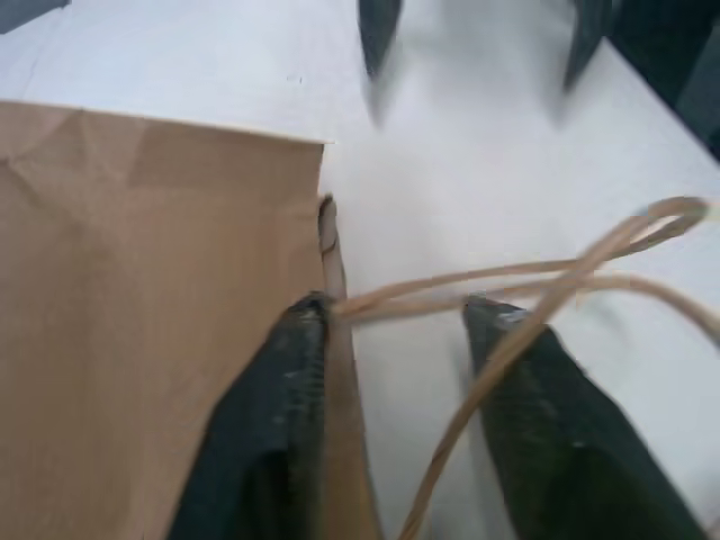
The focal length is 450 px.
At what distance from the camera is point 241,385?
69mm

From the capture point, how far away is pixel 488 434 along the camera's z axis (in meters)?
0.077

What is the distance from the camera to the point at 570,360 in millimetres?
71

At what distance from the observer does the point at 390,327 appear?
11.8 cm

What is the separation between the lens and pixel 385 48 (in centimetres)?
15.3

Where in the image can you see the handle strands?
(518,282)

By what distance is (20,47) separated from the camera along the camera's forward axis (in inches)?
16.25

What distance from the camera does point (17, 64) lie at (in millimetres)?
390

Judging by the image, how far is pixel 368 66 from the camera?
6.07 inches
